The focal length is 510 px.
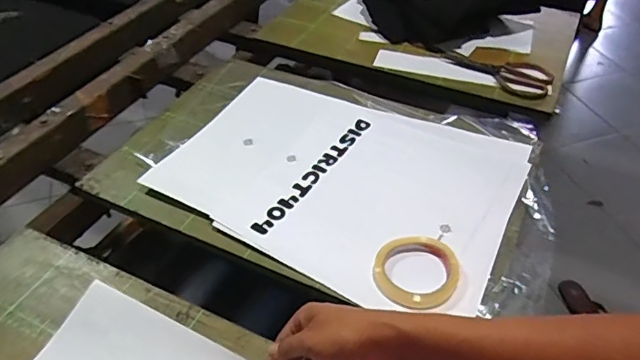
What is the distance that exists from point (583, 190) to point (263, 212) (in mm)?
1645

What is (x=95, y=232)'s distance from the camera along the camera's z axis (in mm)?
1406

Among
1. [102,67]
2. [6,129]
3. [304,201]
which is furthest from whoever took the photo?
[102,67]

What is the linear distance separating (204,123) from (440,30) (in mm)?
531

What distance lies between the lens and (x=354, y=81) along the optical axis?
3.225 ft

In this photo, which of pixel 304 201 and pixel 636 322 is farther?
pixel 304 201

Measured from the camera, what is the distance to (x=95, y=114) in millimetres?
815

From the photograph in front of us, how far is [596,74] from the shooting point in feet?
8.483

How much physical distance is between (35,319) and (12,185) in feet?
0.789

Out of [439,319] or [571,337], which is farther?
[439,319]

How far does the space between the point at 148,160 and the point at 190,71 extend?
25.8 centimetres

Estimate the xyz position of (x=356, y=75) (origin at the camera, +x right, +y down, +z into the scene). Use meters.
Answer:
(0.071, -0.202, 0.976)

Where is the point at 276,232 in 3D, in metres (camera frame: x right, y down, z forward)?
(-0.056, 0.068, 0.654)

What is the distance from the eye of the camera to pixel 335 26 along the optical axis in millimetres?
1036

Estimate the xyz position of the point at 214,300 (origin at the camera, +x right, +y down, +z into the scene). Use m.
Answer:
(-0.241, 0.274, 1.147)

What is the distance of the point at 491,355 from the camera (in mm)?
400

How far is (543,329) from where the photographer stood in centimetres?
39.2

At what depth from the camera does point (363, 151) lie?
770 mm

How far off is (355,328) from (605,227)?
5.558ft

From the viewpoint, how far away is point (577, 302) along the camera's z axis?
159.8 cm

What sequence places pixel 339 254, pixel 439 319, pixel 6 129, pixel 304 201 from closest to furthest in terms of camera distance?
pixel 439 319
pixel 339 254
pixel 304 201
pixel 6 129

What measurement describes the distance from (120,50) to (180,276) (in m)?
0.700
